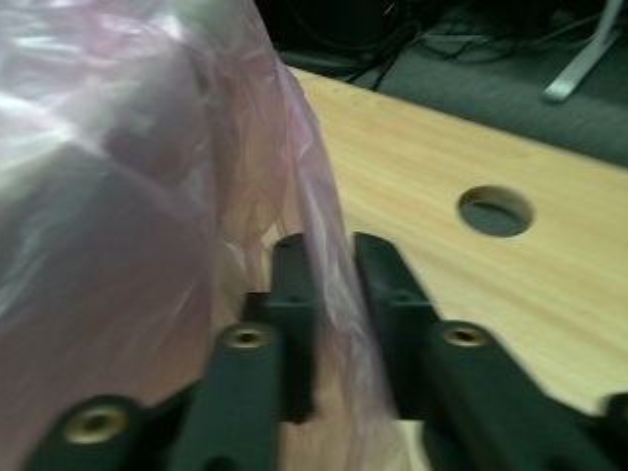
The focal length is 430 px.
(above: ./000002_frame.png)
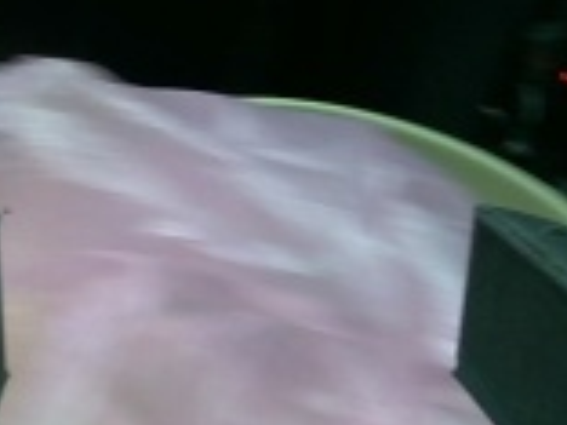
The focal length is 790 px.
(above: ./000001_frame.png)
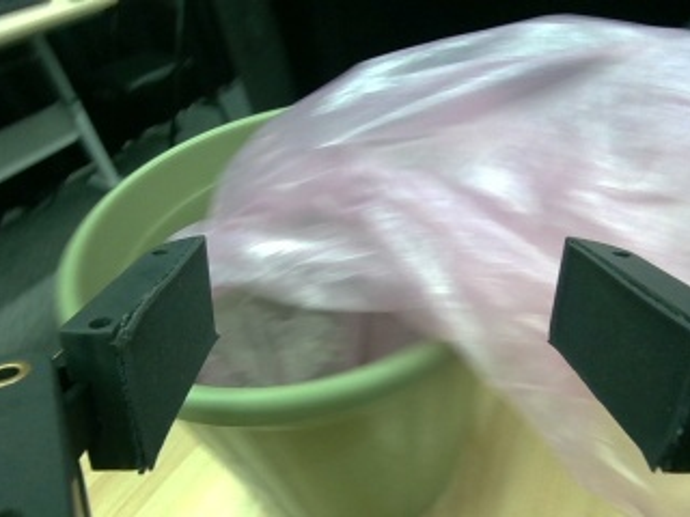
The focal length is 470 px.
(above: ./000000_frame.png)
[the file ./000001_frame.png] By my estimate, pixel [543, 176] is 86.9 inches from the camera.
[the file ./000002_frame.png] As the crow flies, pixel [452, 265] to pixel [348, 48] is 58.6 inches.
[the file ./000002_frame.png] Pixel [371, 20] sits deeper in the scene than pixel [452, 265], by 47.8 inches.
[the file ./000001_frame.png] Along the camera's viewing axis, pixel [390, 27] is 65.3 inches out.
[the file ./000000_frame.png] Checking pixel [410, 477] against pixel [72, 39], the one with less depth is pixel [410, 477].
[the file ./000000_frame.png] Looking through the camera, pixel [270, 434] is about 6.3 inches away.
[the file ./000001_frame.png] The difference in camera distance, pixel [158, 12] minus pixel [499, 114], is -13.8 inches.
